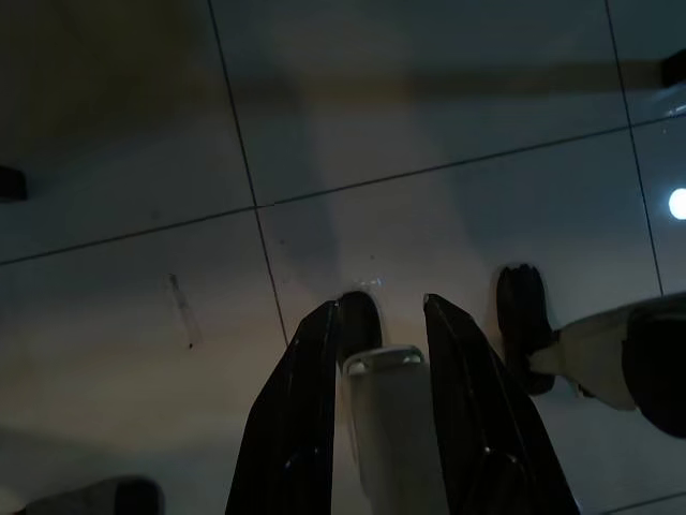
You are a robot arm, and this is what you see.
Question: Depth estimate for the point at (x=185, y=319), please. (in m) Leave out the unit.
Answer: 0.624

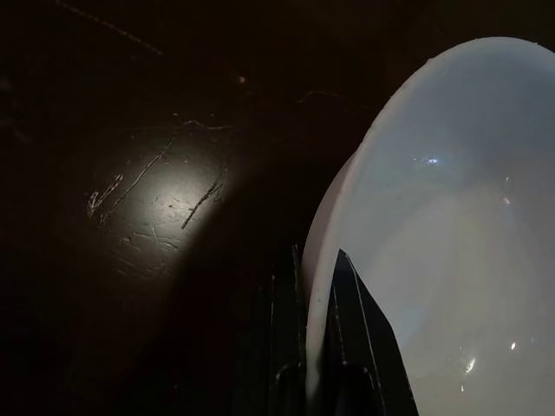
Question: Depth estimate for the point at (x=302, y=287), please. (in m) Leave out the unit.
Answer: 0.075

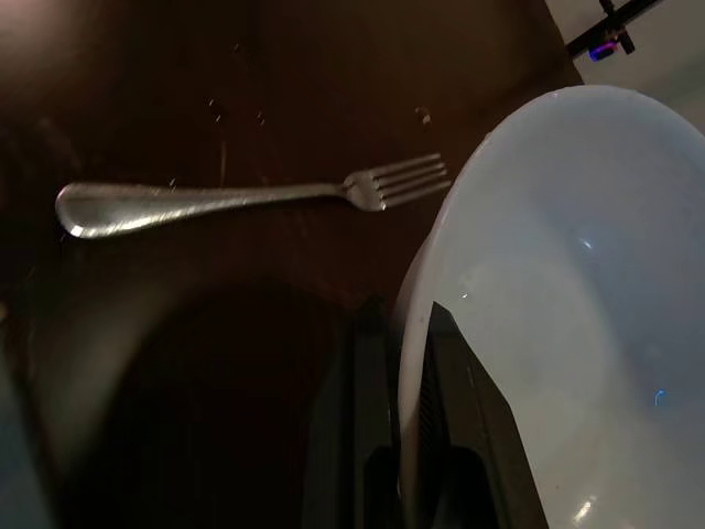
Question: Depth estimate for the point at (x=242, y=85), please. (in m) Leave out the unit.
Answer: 0.207

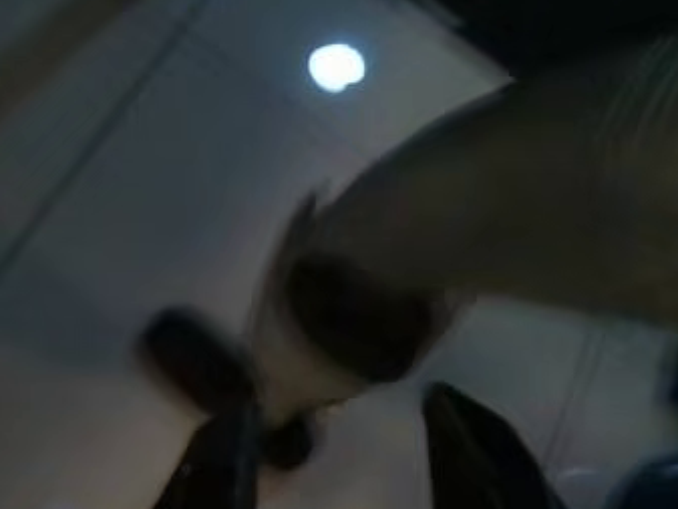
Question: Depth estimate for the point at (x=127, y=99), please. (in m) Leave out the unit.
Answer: 0.765

